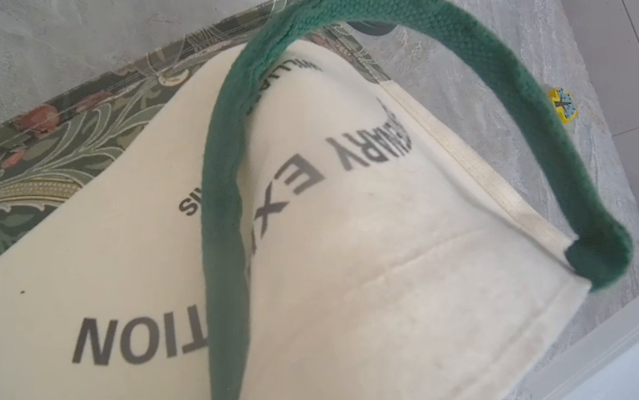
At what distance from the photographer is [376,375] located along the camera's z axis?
65 millimetres

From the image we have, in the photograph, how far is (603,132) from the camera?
72.7 cm

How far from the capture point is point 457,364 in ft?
0.226

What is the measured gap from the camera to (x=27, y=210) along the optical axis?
0.519 ft

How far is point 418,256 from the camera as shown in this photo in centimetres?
7.7

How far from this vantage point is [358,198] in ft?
0.267

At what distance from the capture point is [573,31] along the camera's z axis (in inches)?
32.21

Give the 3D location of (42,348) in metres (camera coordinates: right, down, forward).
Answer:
(-0.100, 0.051, 0.118)

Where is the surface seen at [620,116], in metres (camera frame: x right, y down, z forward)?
(0.509, -0.137, 0.798)

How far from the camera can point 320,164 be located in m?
0.087

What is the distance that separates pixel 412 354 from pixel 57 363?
0.121m

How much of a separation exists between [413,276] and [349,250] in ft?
0.040

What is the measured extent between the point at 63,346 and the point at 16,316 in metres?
0.024

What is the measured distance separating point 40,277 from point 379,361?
5.19 inches

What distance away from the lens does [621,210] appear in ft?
2.297

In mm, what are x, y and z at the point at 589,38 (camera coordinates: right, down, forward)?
(465, -270, 805)
